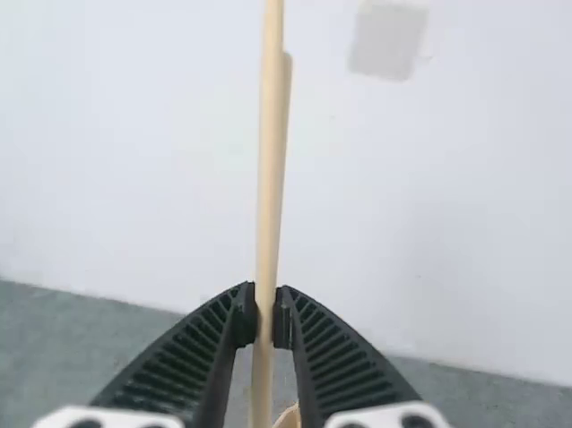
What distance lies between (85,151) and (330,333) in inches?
17.47

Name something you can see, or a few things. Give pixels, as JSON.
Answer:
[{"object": "held chopstick", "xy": [270, 133]}]

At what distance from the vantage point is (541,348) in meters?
0.48

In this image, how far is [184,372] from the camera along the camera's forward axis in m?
0.09

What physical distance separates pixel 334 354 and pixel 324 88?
1.038ft

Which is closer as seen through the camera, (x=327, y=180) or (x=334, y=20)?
(x=334, y=20)

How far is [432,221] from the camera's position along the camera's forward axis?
42.2 centimetres

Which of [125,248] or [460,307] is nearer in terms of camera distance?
[460,307]

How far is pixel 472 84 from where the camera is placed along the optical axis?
1.132 ft

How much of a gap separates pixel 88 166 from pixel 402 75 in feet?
1.17

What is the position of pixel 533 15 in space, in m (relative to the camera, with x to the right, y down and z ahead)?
(0.192, -0.154, 0.309)

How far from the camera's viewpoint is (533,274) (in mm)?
431

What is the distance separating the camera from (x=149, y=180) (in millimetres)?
467

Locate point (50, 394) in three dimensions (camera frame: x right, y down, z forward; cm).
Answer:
(-24.7, 19.0, 43.0)

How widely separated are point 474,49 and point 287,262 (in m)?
0.29

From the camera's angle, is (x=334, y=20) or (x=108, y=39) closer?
(x=334, y=20)

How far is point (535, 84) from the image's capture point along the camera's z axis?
33.6 centimetres

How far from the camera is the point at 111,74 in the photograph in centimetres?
40.7
